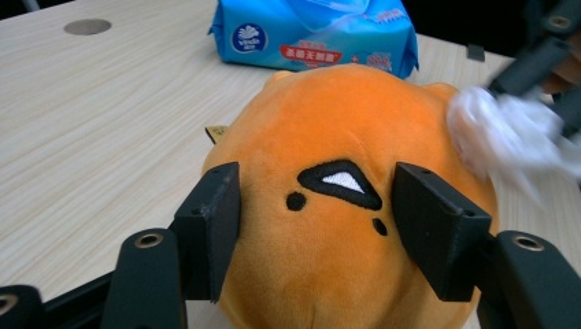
measured depth of the spot at <228, 188>: 3.2 inches.
depth at the spot at <243, 283>: 3.5 inches.
the spot at <539, 65> distance from lens: 4.4 inches.
depth at the wipe at <507, 135>: 3.8 inches.
